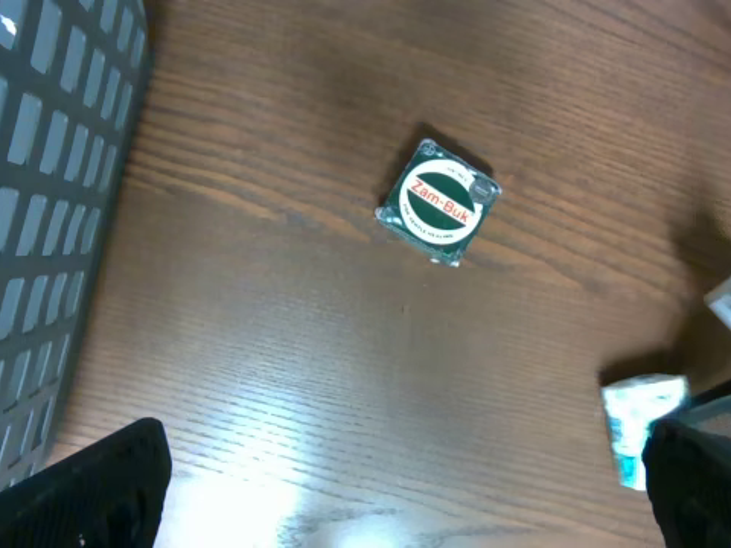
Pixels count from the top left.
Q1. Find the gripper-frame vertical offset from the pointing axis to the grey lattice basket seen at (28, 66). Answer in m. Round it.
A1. 0.06 up

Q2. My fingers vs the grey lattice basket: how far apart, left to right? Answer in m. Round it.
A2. 0.13 left

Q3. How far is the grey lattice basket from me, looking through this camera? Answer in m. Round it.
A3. 0.18

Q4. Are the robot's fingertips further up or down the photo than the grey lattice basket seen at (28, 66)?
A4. down

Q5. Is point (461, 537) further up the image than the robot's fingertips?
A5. no

